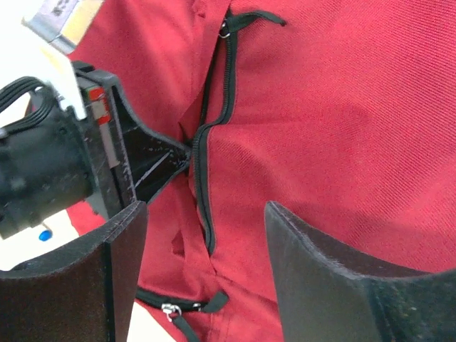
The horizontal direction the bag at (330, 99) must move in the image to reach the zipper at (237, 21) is left.
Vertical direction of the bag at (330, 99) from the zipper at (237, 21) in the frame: down
